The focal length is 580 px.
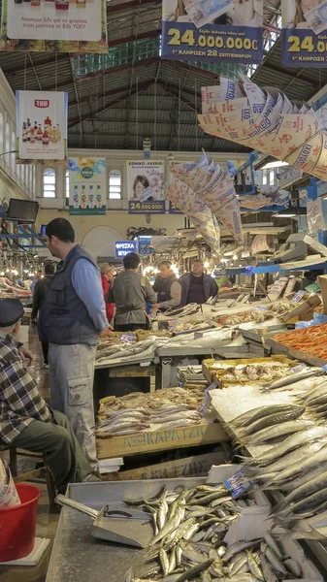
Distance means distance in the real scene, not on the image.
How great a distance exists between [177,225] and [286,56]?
29.1 metres

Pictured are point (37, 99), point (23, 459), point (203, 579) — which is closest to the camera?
point (203, 579)

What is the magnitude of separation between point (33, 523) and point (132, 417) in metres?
0.93

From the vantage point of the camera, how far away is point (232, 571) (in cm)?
222

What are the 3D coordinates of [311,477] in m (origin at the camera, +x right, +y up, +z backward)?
(0.59, -0.74, -2.30)

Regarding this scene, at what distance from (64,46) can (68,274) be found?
453 centimetres

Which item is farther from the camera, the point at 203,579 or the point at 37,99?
the point at 37,99

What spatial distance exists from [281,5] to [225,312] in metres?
4.47

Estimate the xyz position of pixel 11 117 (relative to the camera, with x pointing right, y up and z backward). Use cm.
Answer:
(-647, 736, -2469)

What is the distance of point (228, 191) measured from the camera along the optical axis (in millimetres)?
9453

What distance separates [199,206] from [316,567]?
9258mm

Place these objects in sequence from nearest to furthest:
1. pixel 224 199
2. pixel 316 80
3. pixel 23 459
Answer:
1. pixel 23 459
2. pixel 224 199
3. pixel 316 80

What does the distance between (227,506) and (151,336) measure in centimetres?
493

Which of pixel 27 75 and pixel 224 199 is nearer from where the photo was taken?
pixel 224 199

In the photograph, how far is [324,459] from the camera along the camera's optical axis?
2.43 metres

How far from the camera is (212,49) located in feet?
26.1

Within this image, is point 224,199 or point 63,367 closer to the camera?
point 63,367

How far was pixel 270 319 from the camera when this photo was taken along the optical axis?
6.79 meters

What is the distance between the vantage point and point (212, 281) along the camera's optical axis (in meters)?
10.9

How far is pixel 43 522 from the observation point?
441cm

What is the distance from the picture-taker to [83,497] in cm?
307

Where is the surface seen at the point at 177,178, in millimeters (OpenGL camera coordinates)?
(263, 2166, -11227)

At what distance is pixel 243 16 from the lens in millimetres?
8227
